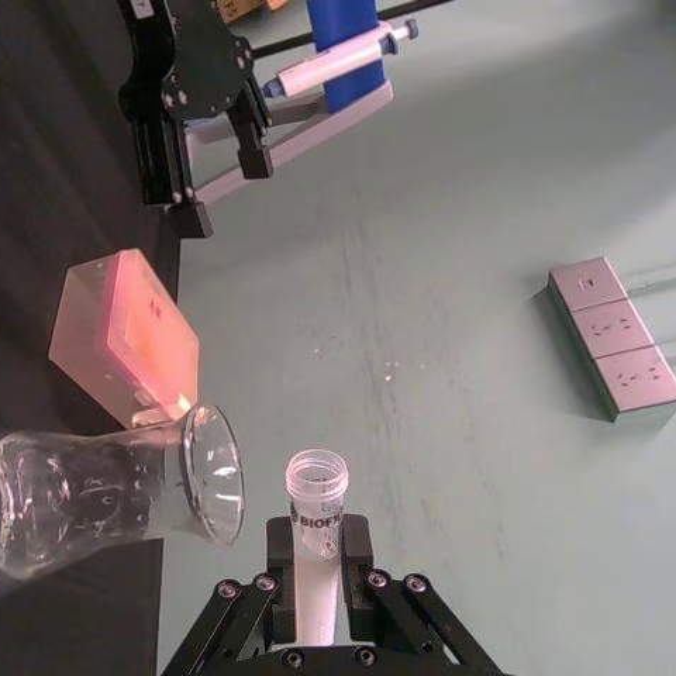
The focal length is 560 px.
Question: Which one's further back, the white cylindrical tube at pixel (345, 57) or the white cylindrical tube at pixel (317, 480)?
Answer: The white cylindrical tube at pixel (345, 57)

